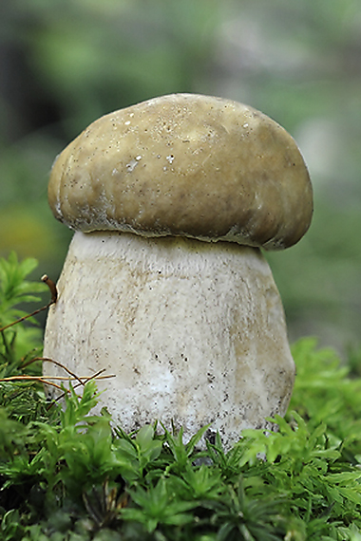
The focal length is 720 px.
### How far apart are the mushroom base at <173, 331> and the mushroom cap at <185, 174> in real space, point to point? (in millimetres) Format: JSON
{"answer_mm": 46}

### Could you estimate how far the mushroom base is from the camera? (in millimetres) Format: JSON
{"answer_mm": 210}

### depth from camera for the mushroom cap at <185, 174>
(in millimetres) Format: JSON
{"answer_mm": 198}

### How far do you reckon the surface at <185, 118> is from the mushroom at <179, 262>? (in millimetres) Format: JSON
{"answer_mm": 42}

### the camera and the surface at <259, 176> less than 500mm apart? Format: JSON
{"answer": true}

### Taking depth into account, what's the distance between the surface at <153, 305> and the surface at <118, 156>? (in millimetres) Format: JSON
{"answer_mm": 44}

